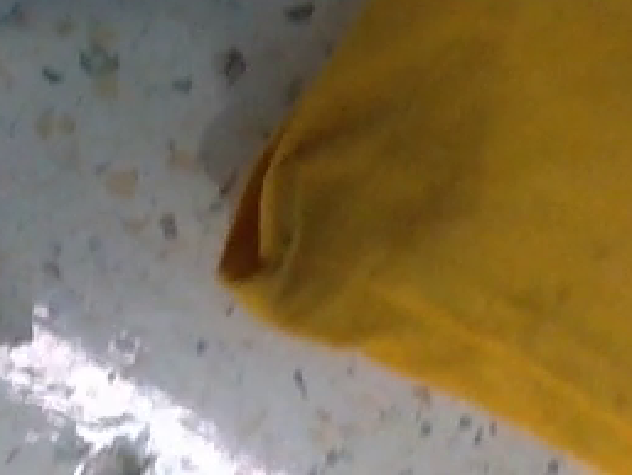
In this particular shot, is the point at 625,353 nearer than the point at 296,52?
No

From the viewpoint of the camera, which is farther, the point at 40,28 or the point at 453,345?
the point at 453,345

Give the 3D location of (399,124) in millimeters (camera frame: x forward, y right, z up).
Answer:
(106, 9, 12)

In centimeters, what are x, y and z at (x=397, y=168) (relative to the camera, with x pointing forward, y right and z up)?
(10.8, 0.9, 0.8)

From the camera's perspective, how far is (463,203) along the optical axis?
0.112 metres

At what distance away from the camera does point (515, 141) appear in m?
0.110

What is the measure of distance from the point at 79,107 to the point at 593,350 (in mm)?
69

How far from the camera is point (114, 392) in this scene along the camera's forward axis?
114 millimetres

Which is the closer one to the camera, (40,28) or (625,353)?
(40,28)

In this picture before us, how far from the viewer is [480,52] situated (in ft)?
0.345

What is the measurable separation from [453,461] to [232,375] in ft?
0.107

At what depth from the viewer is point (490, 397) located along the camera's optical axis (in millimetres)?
124

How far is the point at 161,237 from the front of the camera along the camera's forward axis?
0.353 ft

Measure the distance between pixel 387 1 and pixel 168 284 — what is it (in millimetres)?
40

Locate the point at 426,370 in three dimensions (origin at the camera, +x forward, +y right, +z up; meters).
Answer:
(0.120, 0.013, -0.016)

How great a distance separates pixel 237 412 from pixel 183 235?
2.5 cm

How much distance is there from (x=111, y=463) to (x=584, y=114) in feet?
0.227

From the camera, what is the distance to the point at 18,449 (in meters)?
0.114

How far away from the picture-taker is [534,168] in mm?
112

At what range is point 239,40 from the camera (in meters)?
0.101
